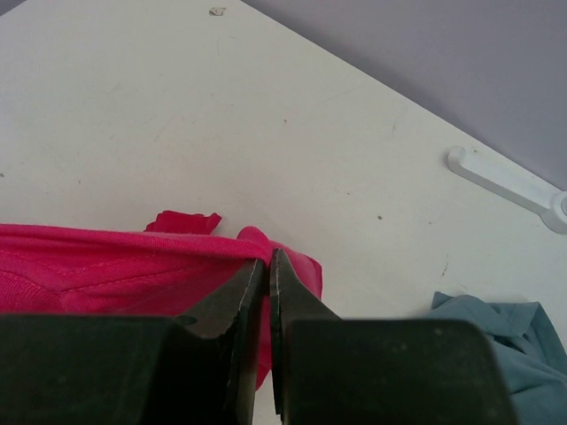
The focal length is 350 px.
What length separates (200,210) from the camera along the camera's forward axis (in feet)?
1.572

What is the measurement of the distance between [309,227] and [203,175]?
16.9 centimetres

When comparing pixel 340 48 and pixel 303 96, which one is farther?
pixel 340 48

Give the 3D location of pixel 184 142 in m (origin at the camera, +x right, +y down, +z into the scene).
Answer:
(-0.148, -0.113, 0.518)

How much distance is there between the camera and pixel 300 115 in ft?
1.805

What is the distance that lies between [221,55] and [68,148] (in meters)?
0.285

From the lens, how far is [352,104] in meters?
0.566

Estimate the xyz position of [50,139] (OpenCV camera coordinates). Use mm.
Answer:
(-343, -115, 504)

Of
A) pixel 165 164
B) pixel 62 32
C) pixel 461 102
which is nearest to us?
pixel 165 164

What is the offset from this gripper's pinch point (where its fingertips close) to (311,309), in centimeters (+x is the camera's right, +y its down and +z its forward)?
(1.3, 0.5, -6.6)

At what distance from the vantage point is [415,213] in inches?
19.65

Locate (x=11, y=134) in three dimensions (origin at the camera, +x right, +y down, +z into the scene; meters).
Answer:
(-0.398, -0.123, 0.502)

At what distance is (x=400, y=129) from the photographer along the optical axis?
0.553m

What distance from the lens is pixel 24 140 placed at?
500mm

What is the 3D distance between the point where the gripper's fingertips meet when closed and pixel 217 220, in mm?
305

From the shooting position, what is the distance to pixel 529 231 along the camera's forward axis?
501 mm

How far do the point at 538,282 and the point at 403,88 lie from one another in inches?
14.14

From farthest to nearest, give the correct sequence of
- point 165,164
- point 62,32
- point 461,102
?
point 62,32 > point 461,102 > point 165,164

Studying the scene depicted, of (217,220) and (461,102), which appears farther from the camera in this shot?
(461,102)

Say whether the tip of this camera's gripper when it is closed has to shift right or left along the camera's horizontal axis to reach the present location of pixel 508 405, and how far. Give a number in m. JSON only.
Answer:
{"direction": "right", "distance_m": 0.026}

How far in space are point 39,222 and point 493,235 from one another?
627mm

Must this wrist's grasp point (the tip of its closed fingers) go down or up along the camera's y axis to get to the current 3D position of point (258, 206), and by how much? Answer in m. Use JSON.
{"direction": "up", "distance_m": 0.032}

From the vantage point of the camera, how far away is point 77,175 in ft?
1.591

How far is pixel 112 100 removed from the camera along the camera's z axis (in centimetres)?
53.7

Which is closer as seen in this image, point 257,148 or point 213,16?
point 257,148

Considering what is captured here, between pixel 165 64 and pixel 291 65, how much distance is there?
0.693 feet

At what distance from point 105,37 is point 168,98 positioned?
0.574 feet
